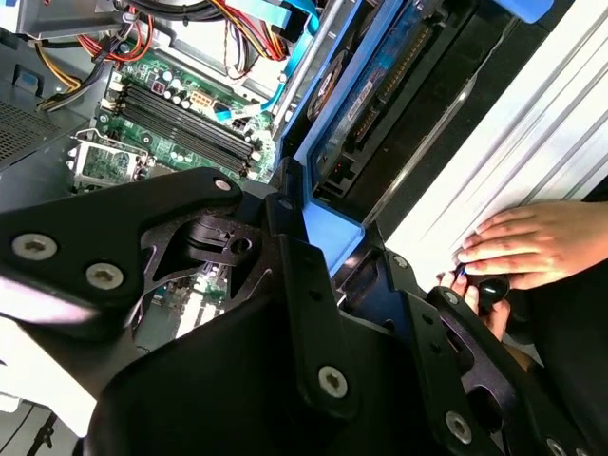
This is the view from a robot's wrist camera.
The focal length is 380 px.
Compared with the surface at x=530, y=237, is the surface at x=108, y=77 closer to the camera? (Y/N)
Y
